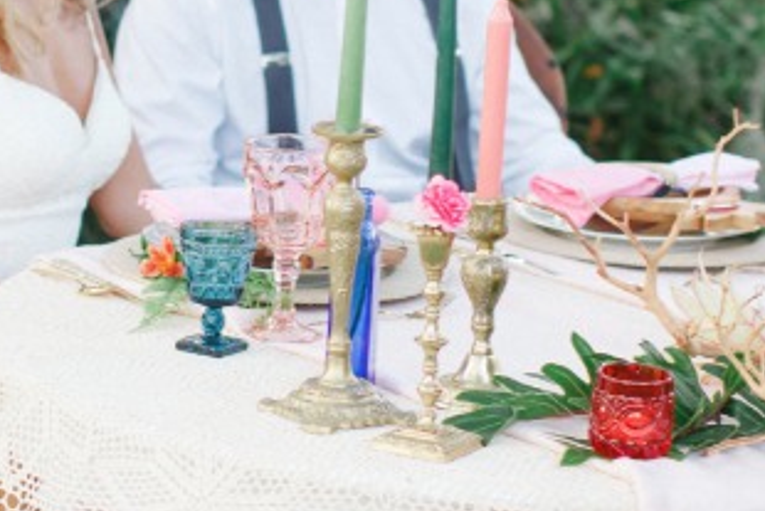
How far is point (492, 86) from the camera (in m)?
2.381
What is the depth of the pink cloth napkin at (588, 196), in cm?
301.4
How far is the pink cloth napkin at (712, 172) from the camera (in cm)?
308.8
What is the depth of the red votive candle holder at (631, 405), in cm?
227.0
